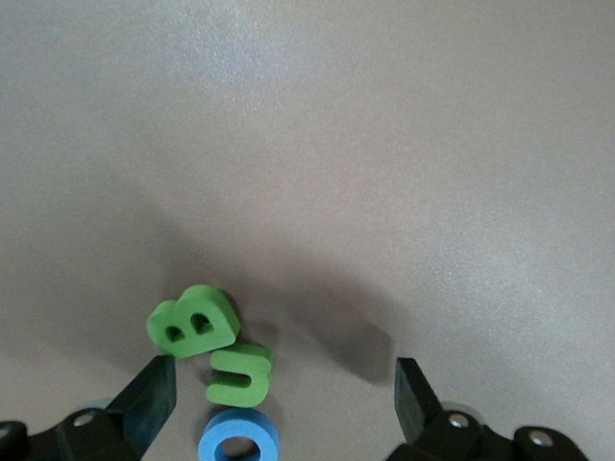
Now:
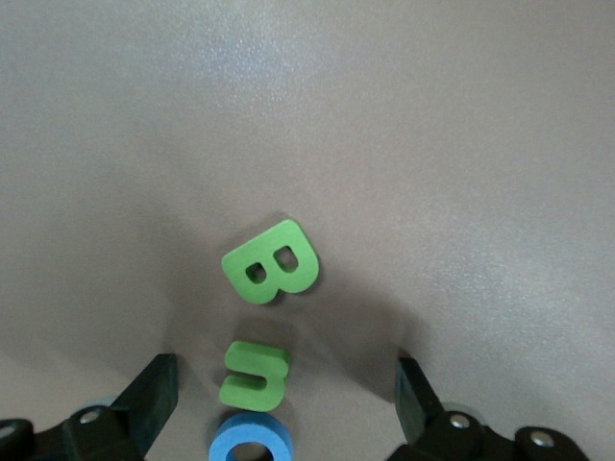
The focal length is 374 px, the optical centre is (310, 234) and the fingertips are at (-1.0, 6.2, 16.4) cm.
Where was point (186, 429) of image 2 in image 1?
[176, 426]
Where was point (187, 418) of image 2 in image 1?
[176, 416]
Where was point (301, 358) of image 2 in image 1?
[284, 354]
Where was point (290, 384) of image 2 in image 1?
[274, 380]
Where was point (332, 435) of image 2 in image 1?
[315, 426]
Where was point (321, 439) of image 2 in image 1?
[305, 431]
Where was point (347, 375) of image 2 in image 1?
[329, 368]
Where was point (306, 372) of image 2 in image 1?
[288, 367]
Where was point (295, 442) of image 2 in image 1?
[280, 434]
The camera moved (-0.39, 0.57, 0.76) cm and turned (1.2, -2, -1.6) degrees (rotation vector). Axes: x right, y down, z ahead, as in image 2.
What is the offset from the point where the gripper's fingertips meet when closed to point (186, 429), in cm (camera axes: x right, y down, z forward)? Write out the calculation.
In image 1: (176, 426)
Lens distortion: small
With the camera's turn undone = (176, 426) rotated by (-1.2, 2, 1.6) degrees = (184, 430)
Disparity in x = 184 - 186 = -2 px, too small to triangulate
Depth by eye ≈ 15.0 cm
Right of the camera = (x - centre x) × depth / focal length = (186 - 310) × 15.0 / 374 = -5.0 cm
Down from the camera = (y - centre y) × depth / focal length = (429 - 234) × 15.0 / 374 = 7.8 cm
Offset = (right, down, depth) - fingertips = (-5.0, 7.8, 15.0) - (-1.0, 6.2, 16.4) = (-4.0, 1.6, -1.4) cm
Between the fingers? maybe
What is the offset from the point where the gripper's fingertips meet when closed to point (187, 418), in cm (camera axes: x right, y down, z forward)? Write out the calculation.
In image 1: (176, 416)
Lens distortion: small
With the camera's turn undone = (176, 416) rotated by (-1.2, 2, 1.6) degrees = (184, 420)
Disparity in x = 184 - 187 = -3 px, too small to triangulate
Depth by eye ≈ 14.9 cm
Right of the camera = (x - centre x) × depth / focal length = (187 - 310) × 14.9 / 374 = -4.9 cm
Down from the camera = (y - centre y) × depth / focal length = (418 - 234) × 14.9 / 374 = 7.3 cm
Offset = (right, down, depth) - fingertips = (-4.9, 7.3, 14.9) - (-1.0, 6.2, 16.4) = (-3.9, 1.1, -1.5) cm
Between the fingers? maybe
